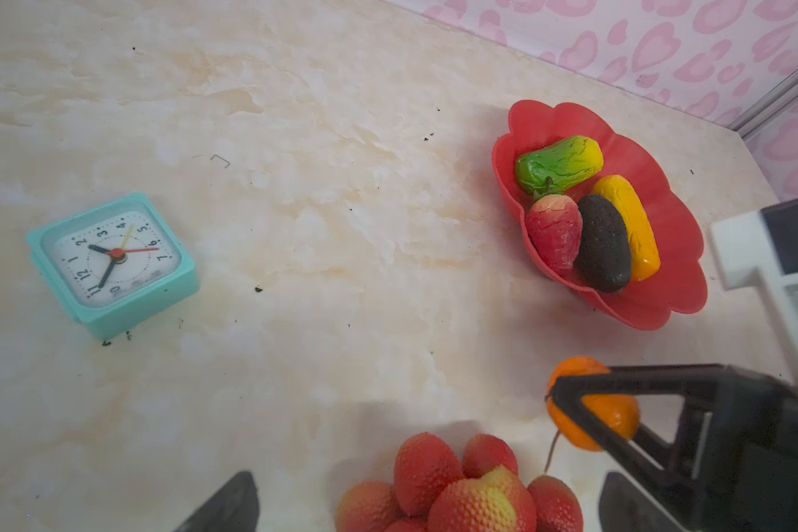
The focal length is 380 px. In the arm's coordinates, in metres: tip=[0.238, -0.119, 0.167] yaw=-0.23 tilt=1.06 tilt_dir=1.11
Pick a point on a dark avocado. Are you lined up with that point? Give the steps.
Dark avocado: pixel (603, 244)
Where the gripper would land if lowered straight down: (318, 513)
Offset right in the image ~ 0.229 m
Offset up in the image ~ 0.203 m
Image right, in the arm's axes = (cos(yaw), sin(yaw)) = (cos(-0.23), sin(-0.23)) = (0.974, -0.228)
Image up, in the arm's axes = (-sin(yaw), cos(yaw)) = (0.228, 0.974)
Move = offset right * image right + offset up * image up = 0.229 * (0.974, -0.228) + 0.203 * (0.228, 0.974) = (0.269, 0.146) m
Target = tip + move = (0.238, -0.119) + (0.269, 0.146) = (0.507, 0.027) m
Distance to move = sqrt(0.269**2 + 0.146**2) = 0.306 m
Lined up (within 0.02 m)? 0.306 >= 0.02, so no
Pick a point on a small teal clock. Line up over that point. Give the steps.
Small teal clock: pixel (114, 258)
Where the gripper would land if lowered straight down: (318, 513)
Offset right in the image ~ -0.133 m
Offset up in the image ~ 0.116 m
Image right, in the arm's axes = (cos(yaw), sin(yaw)) = (cos(-0.23), sin(-0.23)) = (0.974, -0.228)
Image up, in the arm's axes = (-sin(yaw), cos(yaw)) = (0.228, 0.974)
Move = offset right * image right + offset up * image up = -0.133 * (0.974, -0.228) + 0.116 * (0.228, 0.974) = (-0.103, 0.143) m
Target = tip + move = (0.238, -0.119) + (-0.103, 0.143) = (0.135, 0.024) m
Distance to move = sqrt((-0.103)**2 + 0.143**2) = 0.176 m
Lined up before the move (within 0.02 m)? 0.176 >= 0.02, so no
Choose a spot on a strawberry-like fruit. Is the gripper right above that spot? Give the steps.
Strawberry-like fruit: pixel (555, 233)
Where the gripper would land if lowered straight down: (318, 513)
Offset right in the image ~ 0.174 m
Offset up in the image ~ 0.202 m
Image right, in the arm's axes = (cos(yaw), sin(yaw)) = (cos(-0.23), sin(-0.23)) = (0.974, -0.228)
Image up, in the arm's axes = (-sin(yaw), cos(yaw)) = (0.228, 0.974)
Move = offset right * image right + offset up * image up = 0.174 * (0.974, -0.228) + 0.202 * (0.228, 0.974) = (0.216, 0.157) m
Target = tip + move = (0.238, -0.119) + (0.216, 0.157) = (0.454, 0.038) m
Distance to move = sqrt(0.216**2 + 0.157**2) = 0.267 m
Lined up (within 0.02 m)? 0.267 >= 0.02, so no
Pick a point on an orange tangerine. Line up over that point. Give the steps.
Orange tangerine: pixel (612, 416)
Where the gripper would land if lowered straight down: (318, 513)
Offset right in the image ~ 0.138 m
Offset up in the image ~ 0.041 m
Image right, in the arm's axes = (cos(yaw), sin(yaw)) = (cos(-0.23), sin(-0.23)) = (0.974, -0.228)
Image up, in the arm's axes = (-sin(yaw), cos(yaw)) = (0.228, 0.974)
Move = offset right * image right + offset up * image up = 0.138 * (0.974, -0.228) + 0.041 * (0.228, 0.974) = (0.144, 0.008) m
Target = tip + move = (0.238, -0.119) + (0.144, 0.008) = (0.382, -0.111) m
Distance to move = sqrt(0.144**2 + 0.008**2) = 0.144 m
Lined up before the move (within 0.02 m)? 0.144 >= 0.02, so no
